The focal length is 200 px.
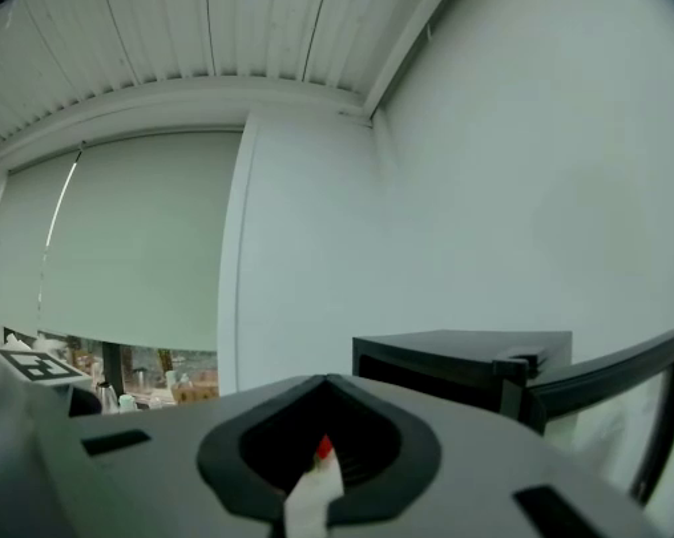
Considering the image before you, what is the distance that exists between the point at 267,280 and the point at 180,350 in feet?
2.314

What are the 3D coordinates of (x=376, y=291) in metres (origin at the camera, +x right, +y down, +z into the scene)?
(0.243, 0.137, 1.209)

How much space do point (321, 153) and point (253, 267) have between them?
0.935 meters

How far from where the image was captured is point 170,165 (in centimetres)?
115.2

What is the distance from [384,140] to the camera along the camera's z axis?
1376mm

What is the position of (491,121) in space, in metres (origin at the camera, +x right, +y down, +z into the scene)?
(0.677, -0.645, 0.644)

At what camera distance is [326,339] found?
3.483 feet

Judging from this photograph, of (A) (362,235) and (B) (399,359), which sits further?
(A) (362,235)

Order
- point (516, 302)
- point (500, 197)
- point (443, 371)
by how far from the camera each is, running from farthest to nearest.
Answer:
point (500, 197) > point (516, 302) > point (443, 371)

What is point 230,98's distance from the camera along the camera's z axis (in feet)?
3.928

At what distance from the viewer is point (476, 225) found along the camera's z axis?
76.9cm

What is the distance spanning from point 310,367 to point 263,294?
18.30 inches

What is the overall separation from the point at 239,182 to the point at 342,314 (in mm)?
1012

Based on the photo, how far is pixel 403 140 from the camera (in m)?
1.242

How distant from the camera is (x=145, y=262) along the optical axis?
99.8 cm

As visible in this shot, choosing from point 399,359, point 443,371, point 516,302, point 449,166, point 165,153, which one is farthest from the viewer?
point 165,153

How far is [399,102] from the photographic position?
125.5cm

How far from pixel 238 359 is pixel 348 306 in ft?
2.179

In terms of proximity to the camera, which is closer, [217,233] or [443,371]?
[443,371]

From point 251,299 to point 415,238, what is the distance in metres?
0.976

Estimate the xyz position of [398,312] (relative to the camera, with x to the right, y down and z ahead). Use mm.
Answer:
(381, 272, 1209)

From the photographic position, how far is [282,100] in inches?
51.84

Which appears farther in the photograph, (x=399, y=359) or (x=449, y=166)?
(x=449, y=166)
